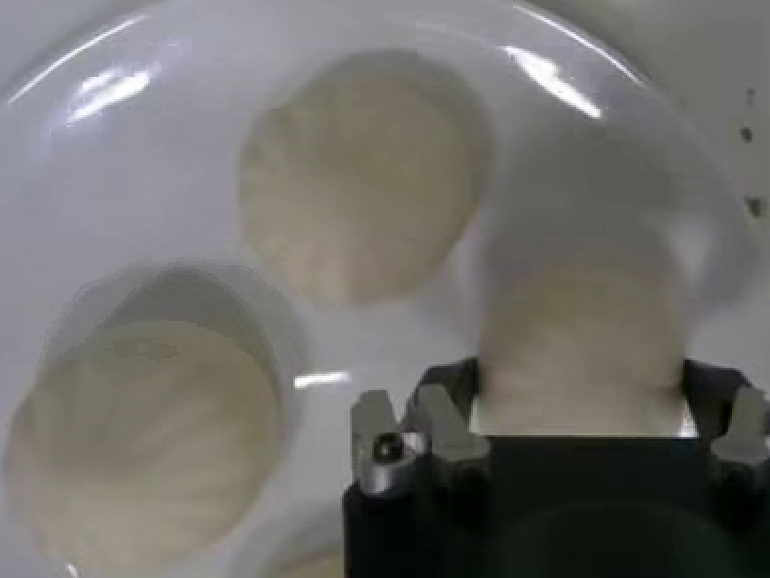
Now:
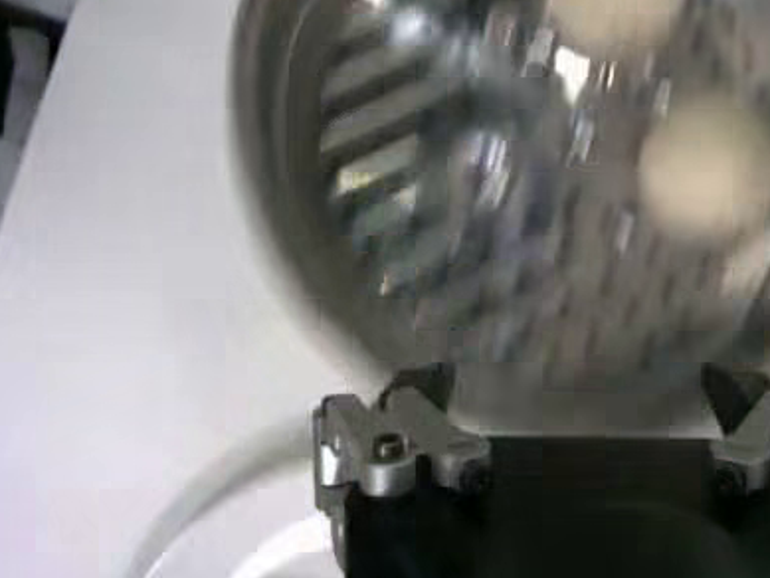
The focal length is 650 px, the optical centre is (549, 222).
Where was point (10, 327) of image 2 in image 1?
out of view
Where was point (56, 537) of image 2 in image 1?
out of view
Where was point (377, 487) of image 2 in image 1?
on the gripper
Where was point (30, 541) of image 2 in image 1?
out of view
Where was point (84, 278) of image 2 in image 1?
out of view
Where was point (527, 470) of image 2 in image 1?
on the gripper
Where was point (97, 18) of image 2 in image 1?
out of view
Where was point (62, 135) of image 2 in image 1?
out of view
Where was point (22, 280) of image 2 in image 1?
out of view
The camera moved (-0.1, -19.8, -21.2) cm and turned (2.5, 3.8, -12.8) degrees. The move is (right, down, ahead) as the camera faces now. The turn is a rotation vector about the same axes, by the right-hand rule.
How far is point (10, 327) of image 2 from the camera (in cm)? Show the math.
Match in image 1: out of view, so can't triangulate
Depth by eye ≈ 40.9 cm
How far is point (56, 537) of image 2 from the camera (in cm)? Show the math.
Match in image 1: out of view, so can't triangulate
Depth by eye ≈ 41.0 cm
